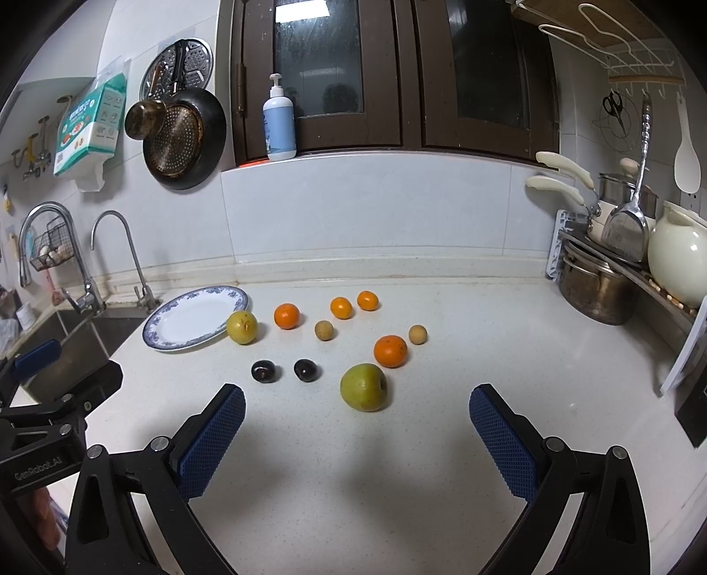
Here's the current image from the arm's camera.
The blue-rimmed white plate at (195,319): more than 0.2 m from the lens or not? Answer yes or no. Yes.
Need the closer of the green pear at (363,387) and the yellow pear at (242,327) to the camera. green pear
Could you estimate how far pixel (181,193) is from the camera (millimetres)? 470
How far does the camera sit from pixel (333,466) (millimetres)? 214
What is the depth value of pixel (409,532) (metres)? 0.155
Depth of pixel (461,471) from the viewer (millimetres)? 199
